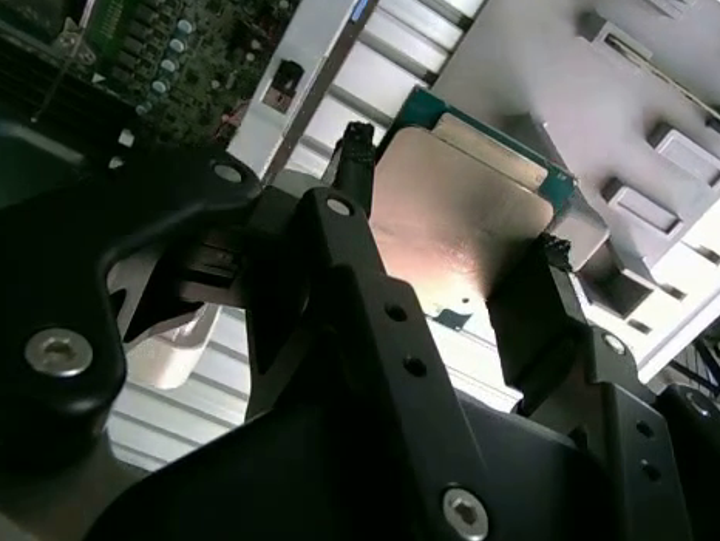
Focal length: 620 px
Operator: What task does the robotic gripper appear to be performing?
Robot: Gripping and moving a computer processor
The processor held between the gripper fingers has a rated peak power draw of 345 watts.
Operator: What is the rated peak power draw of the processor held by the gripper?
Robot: 345 watts
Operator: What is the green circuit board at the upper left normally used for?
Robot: Connecting and supporting electronic components
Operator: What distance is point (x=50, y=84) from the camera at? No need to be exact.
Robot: I'd estimate 0.38 meters.
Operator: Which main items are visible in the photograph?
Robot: Black gripper, processor, green circuit board, ridged white surface, grey molded plastic surface
